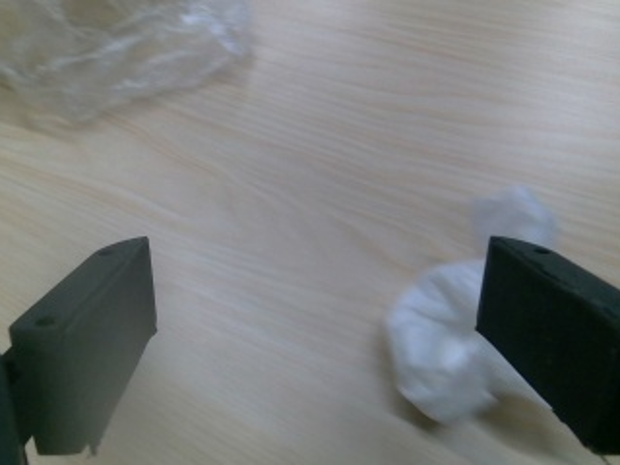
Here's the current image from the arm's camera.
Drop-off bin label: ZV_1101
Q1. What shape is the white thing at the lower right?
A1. Irregular, crumpled wad

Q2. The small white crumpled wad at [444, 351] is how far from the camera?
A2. ~5.6 inches

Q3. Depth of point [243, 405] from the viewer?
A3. ~5.9 inches

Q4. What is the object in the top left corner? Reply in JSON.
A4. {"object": "crumpled clear plastic"}

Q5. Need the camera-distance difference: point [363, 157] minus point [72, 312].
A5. ~6.1 inches

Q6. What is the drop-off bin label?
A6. ZV_1101

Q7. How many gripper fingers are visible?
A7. Two gripper fingers are visible.

